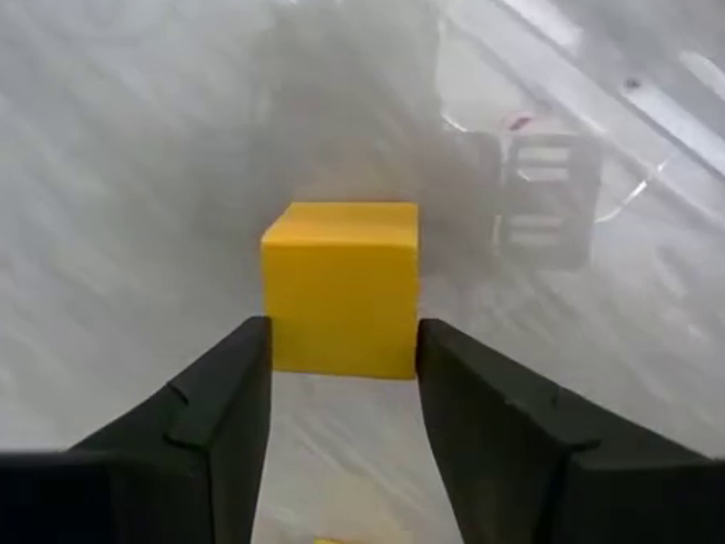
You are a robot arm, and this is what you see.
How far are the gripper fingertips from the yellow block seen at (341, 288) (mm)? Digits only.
12
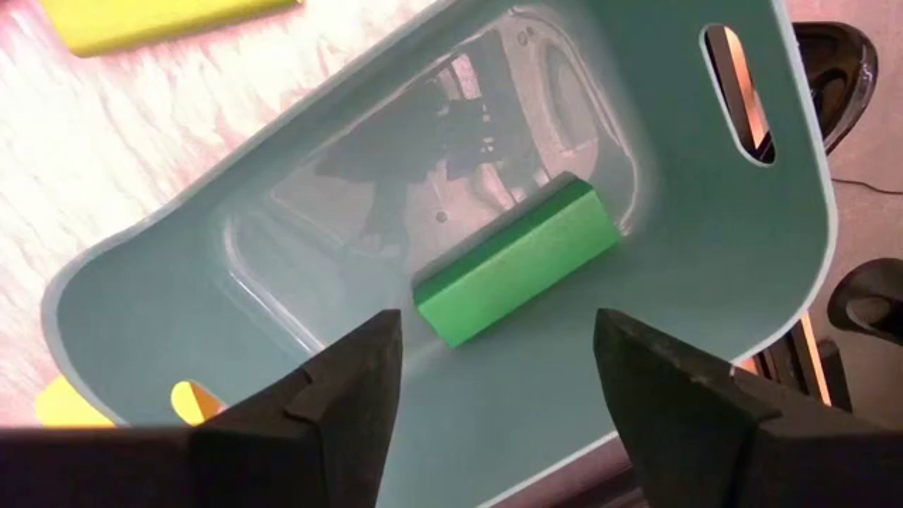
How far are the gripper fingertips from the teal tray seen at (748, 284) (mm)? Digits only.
101
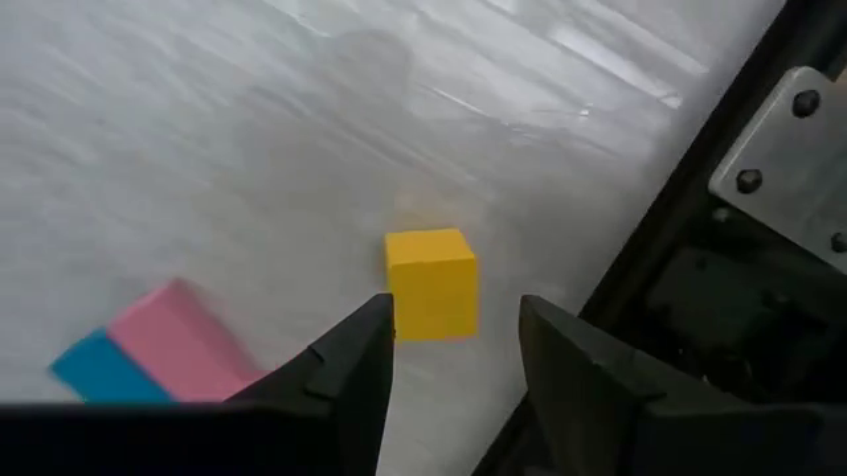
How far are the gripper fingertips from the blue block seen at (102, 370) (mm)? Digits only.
141
